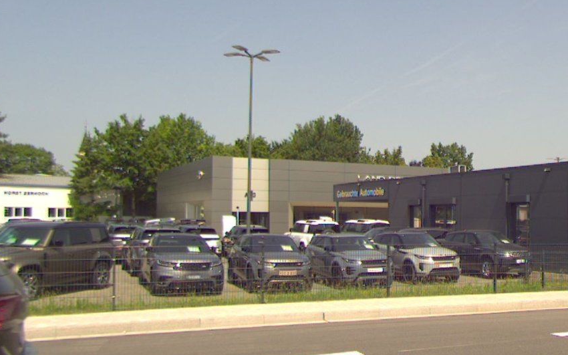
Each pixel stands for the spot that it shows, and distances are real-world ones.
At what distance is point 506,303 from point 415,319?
10.0 ft

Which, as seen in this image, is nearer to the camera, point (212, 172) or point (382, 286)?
point (382, 286)

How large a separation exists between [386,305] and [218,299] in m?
7.88

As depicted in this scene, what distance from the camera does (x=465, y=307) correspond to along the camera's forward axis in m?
11.6

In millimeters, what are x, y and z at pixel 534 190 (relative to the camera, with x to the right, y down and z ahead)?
(9993, 471, 25089)

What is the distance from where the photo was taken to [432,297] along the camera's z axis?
40.0ft

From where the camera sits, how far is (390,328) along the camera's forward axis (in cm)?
901

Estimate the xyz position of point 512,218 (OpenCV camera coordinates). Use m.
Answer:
(9.61, 1.63, 26.52)

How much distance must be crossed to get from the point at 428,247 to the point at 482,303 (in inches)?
371

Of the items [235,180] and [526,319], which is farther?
[235,180]

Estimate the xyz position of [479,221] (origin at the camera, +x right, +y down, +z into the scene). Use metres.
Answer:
(8.73, 1.88, 28.40)

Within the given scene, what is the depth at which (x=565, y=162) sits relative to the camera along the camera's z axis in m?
23.5

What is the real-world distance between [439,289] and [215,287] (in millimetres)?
10272

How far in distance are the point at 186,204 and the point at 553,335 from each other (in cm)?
5314

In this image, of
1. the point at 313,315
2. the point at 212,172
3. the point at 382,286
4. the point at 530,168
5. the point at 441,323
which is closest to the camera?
the point at 441,323

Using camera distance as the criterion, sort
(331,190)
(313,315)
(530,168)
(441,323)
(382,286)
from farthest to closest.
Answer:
(331,190)
(530,168)
(382,286)
(313,315)
(441,323)

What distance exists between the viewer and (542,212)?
2453 centimetres

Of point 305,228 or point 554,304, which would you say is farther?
point 305,228

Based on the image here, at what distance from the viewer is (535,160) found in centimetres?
2486

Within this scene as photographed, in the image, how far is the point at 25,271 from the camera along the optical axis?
11.8ft

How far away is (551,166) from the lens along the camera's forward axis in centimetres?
2407

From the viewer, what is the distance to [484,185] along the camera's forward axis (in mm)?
28218

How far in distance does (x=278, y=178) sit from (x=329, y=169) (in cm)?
441
